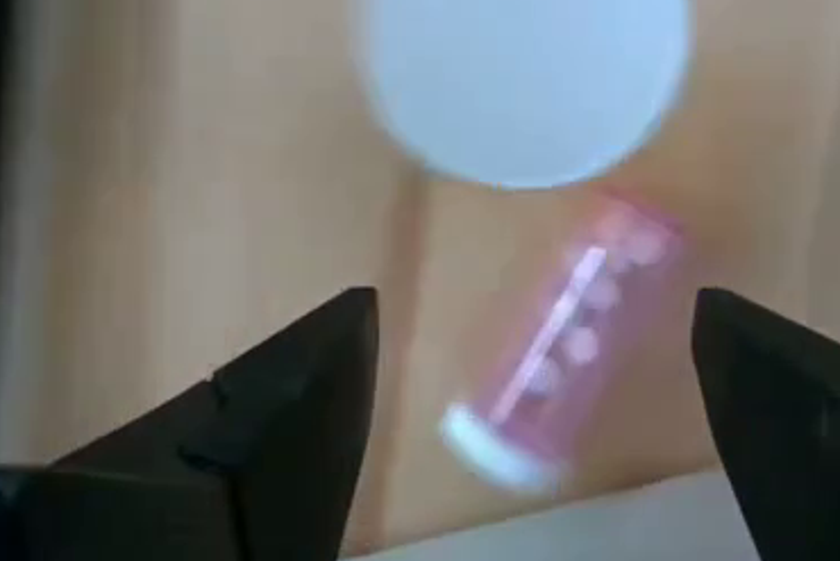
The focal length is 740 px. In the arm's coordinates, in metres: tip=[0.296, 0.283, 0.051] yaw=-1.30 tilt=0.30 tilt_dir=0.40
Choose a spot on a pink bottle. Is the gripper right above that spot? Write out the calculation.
Pink bottle: at (564, 339)
Spot straight below the gripper: (540, 266)
Offset right in the image ≈ 0.006 m
Offset up in the image ≈ -0.017 m
Image right, in the arm's axes = (cos(yaw), sin(yaw)) = (cos(-1.30), sin(-1.30)) = (0.267, -0.964)
Image up, in the arm's axes = (-sin(yaw), cos(yaw)) = (0.964, 0.267)
Move = offset right × image right + offset up × image up = 0.006 × (0.267, -0.964) + (-0.017) × (0.964, 0.267) = (-0.015, -0.010) m
Target = tip + move = (0.296, 0.283) + (-0.015, -0.010) = (0.281, 0.273) m
Distance to move = √((-0.015)² + (-0.010)²) = 0.018 m
Lined up (within 0.02 m)? 0.018 < 0.02, so yes
